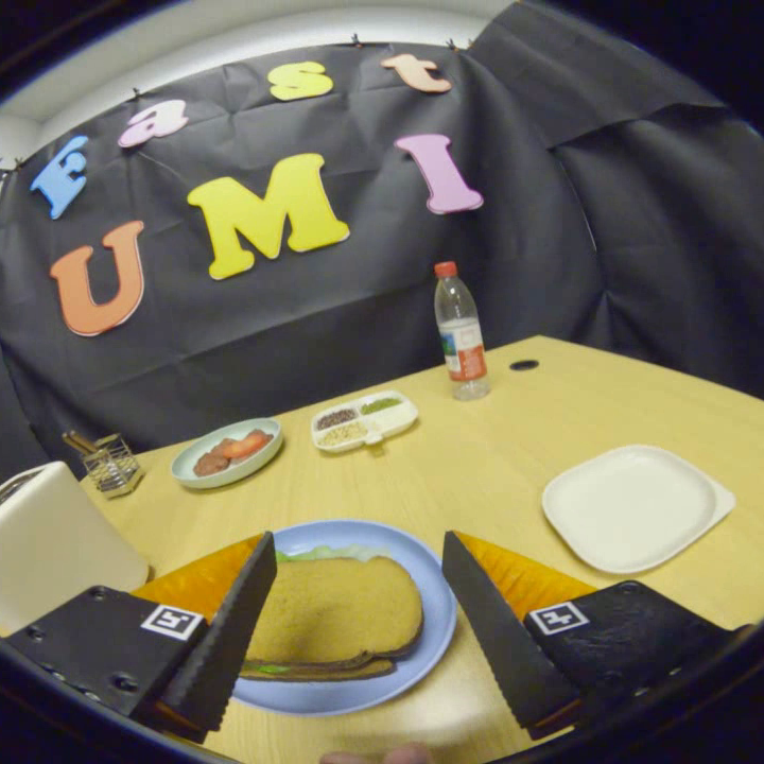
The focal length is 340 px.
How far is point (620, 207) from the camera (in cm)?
56.8
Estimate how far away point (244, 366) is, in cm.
75.1
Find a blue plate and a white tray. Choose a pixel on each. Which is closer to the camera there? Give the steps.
Blue plate: pixel (365, 534), depth ≈ 24.5 cm
White tray: pixel (384, 422), depth ≈ 48.3 cm
Compare the depths: 24.5 < 48.3
Closer: blue plate
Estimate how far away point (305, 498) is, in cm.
36.7
